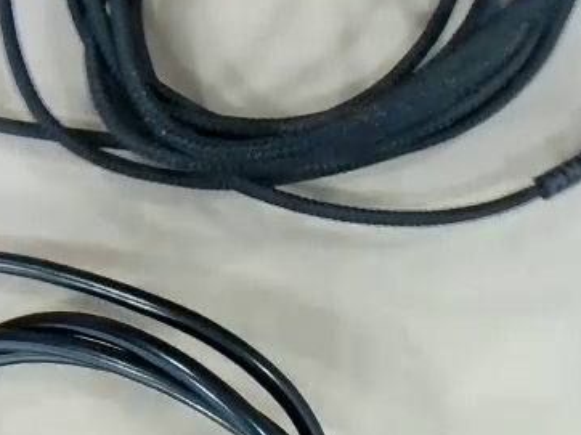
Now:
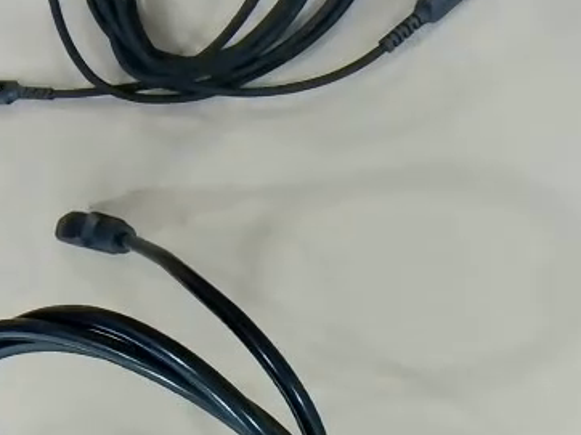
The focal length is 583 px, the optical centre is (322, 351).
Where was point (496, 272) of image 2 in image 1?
out of view
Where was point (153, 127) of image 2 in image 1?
[122, 214]
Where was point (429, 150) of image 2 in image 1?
[538, 345]
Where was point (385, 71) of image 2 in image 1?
[516, 217]
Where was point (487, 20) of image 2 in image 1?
out of view
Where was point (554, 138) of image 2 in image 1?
out of view
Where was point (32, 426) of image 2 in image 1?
out of view
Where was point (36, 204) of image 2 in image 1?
out of view
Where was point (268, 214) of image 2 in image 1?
hidden
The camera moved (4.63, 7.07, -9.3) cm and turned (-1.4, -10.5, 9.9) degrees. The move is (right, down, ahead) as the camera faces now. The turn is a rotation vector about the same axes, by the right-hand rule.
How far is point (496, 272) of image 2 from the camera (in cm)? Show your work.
Match in image 1: out of view, so can't triangulate
Depth ~ 26.7 cm
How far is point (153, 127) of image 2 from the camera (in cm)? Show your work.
Match in image 1: (122, 214)
Lens distortion: too large to triangulate
Depth ~ 25.0 cm
